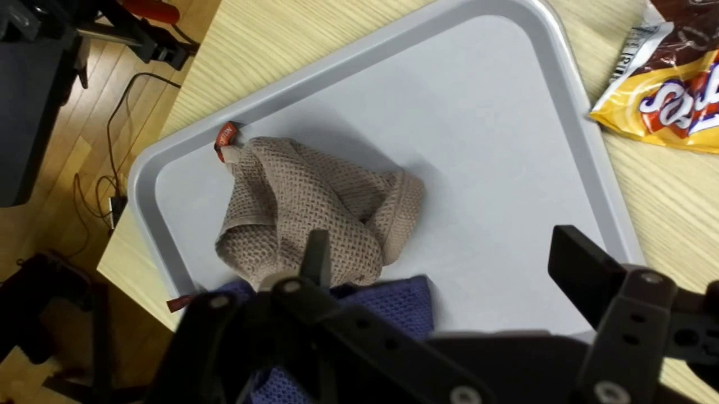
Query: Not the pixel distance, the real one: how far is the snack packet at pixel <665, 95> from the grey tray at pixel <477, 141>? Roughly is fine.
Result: 12 centimetres.
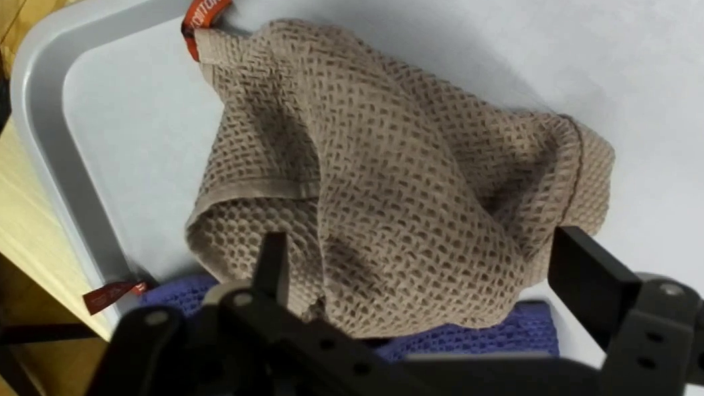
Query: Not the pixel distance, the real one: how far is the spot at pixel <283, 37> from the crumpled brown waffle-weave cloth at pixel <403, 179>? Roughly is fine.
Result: 7 centimetres.
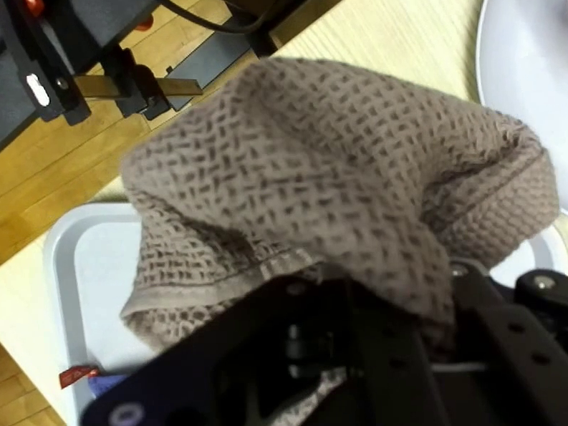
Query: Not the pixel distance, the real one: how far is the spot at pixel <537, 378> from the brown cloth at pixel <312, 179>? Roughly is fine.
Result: 6 centimetres.
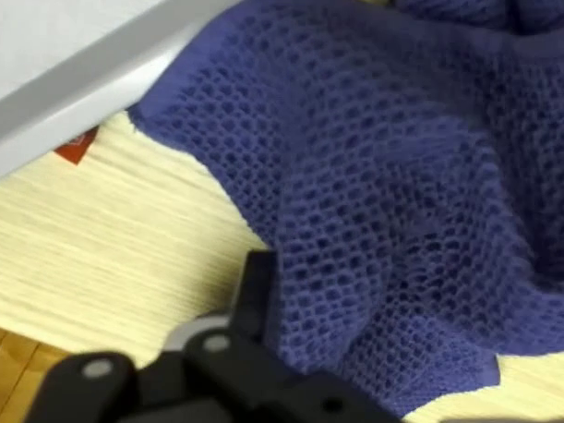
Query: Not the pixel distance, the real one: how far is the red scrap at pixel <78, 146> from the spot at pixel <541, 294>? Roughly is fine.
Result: 16 centimetres.
